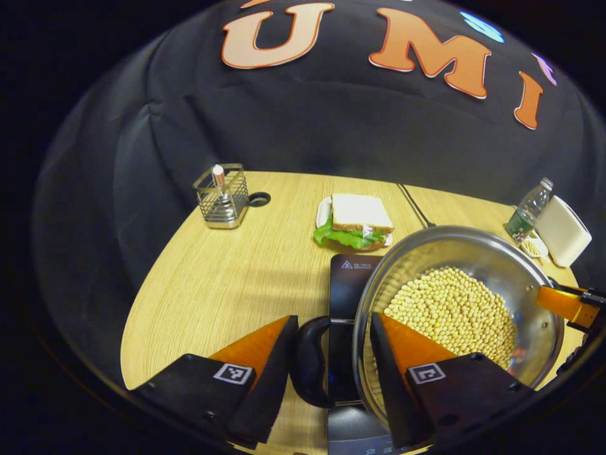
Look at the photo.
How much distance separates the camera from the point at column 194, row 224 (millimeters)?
385
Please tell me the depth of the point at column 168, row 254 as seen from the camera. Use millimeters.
317
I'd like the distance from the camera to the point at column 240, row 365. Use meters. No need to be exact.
0.07
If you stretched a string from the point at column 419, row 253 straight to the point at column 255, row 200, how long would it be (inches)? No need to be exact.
14
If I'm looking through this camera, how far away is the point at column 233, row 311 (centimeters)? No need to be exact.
24
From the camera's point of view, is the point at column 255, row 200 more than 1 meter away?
no
